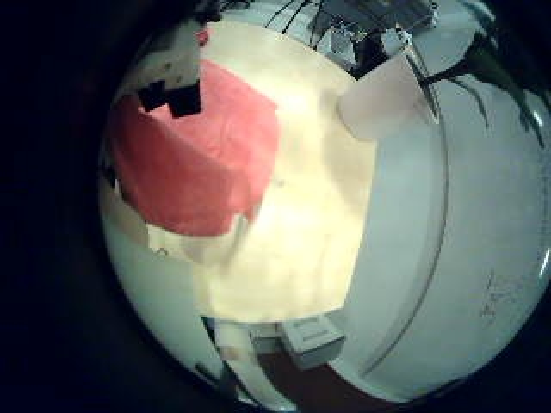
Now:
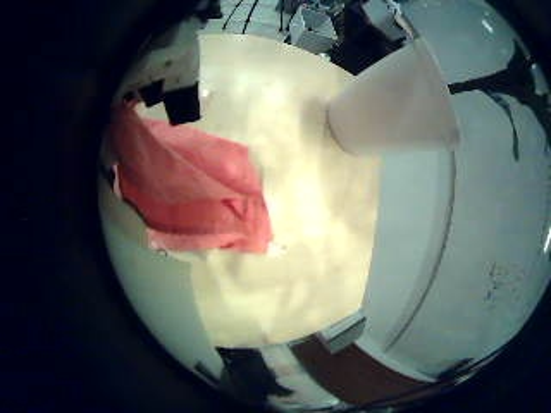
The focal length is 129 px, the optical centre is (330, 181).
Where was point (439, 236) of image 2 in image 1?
[432, 247]
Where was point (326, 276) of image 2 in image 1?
[312, 239]
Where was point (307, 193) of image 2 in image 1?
[313, 147]
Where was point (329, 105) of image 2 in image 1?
[340, 96]
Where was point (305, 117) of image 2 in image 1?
[322, 98]
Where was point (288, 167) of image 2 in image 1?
[303, 124]
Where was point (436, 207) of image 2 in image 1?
[429, 217]
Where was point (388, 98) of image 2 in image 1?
[378, 83]
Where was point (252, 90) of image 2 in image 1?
[291, 71]
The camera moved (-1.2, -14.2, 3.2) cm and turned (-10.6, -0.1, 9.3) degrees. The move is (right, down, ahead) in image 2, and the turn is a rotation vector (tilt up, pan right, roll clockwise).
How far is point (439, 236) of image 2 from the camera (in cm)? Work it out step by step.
In image 1: (432, 247)
Lens distortion: too large to triangulate
Depth by eye: about 52.2 cm
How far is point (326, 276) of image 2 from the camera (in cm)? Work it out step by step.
In image 1: (312, 239)
Lens distortion: too large to triangulate
Depth by eye: about 26.4 cm
